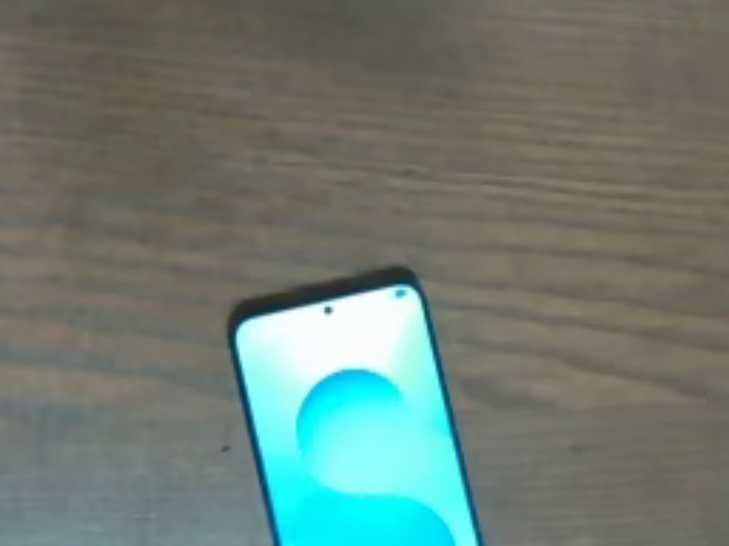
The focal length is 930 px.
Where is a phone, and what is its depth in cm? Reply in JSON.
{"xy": [337, 362], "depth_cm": 33.9}
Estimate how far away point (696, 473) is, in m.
0.38
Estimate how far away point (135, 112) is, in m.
0.34
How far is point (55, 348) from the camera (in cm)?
32.5
